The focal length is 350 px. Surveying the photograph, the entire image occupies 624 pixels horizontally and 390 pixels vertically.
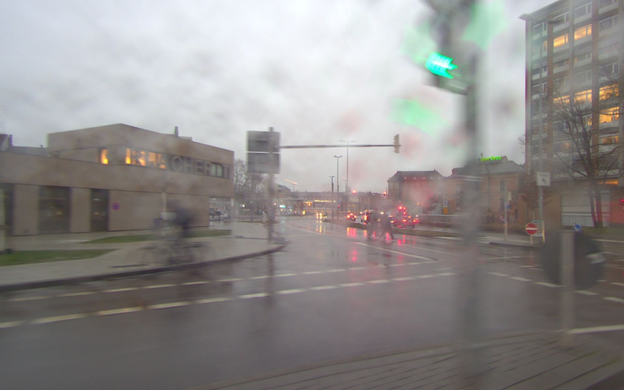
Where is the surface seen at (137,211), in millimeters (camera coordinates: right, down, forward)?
(-13305, 1203, 27191)

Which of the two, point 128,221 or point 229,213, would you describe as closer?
point 128,221

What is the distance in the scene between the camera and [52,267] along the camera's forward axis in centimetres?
904

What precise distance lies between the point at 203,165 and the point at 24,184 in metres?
14.6

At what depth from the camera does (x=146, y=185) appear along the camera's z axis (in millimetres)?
27846

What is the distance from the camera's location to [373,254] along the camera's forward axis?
71.8ft

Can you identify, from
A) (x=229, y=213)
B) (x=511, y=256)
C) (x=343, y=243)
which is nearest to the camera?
(x=511, y=256)

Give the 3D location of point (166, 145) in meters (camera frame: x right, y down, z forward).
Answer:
(-12.08, -3.92, 29.57)

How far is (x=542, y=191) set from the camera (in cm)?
1930

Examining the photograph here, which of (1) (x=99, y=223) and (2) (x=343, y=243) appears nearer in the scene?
(1) (x=99, y=223)

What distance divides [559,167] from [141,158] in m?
30.2

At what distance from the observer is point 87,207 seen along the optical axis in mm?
23862

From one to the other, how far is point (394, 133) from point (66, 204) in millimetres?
21431

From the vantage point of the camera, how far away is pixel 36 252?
502 inches

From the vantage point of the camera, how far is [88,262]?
9.88 m

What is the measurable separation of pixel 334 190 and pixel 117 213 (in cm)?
5413

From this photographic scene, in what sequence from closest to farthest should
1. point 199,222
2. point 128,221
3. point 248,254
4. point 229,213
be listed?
point 199,222 < point 248,254 < point 128,221 < point 229,213

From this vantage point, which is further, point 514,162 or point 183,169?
point 183,169

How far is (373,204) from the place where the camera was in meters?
21.9

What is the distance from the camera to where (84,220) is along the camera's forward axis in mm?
23580

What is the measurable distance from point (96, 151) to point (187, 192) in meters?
7.60

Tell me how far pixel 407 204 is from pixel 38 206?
58.1m

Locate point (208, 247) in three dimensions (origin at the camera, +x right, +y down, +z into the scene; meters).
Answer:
(-2.67, 1.31, 9.14)
